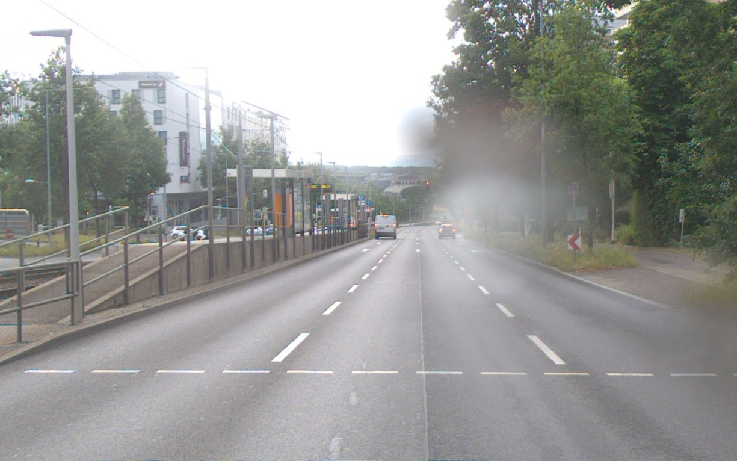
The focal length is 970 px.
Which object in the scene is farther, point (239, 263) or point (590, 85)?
point (590, 85)

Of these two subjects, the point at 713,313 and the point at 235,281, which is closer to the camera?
the point at 713,313

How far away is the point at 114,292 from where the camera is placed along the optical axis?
17.7m

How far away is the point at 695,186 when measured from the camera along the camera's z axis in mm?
46314

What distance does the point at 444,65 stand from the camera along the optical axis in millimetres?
44386

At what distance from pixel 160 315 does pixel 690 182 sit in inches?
1396

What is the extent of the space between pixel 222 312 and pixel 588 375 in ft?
29.3

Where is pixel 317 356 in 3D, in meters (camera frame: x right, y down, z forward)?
(-0.61, 1.45, 11.85)

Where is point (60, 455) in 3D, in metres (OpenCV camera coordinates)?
(-2.10, 1.46, 6.81)

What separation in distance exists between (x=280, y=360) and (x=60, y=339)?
327 cm

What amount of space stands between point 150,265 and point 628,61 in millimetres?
36982

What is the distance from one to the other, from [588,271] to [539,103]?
20.9ft

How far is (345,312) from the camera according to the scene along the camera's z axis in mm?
17688

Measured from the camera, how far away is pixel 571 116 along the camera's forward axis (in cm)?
3589

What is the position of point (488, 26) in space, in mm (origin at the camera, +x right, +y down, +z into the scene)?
(5388, -8715, 43332)

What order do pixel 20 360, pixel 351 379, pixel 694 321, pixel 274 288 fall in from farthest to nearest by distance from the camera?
1. pixel 274 288
2. pixel 694 321
3. pixel 20 360
4. pixel 351 379

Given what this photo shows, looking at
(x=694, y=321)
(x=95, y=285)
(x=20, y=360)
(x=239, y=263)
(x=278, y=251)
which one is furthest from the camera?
(x=278, y=251)

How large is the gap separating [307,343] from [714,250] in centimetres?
800

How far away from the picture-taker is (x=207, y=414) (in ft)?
27.0

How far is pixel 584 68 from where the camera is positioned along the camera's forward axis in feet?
118

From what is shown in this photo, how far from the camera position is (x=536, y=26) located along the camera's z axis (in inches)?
1753

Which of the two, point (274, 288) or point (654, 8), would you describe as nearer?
point (654, 8)

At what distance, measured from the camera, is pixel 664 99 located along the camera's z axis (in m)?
48.8
